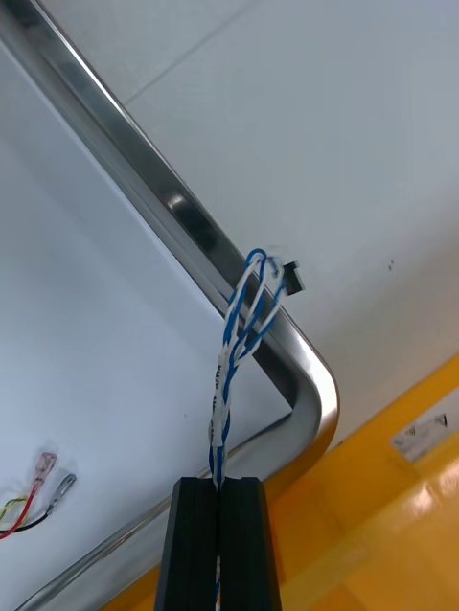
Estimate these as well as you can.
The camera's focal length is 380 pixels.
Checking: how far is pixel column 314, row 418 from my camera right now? Around 18.3 cm.
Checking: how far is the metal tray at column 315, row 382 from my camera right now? Around 17.4 cm.
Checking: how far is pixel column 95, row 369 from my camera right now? Around 18.7 cm.
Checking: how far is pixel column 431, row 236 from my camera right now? Around 20.0 cm.
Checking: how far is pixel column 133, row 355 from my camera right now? Around 18.8 cm.
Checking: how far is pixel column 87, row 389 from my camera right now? Around 18.8 cm.
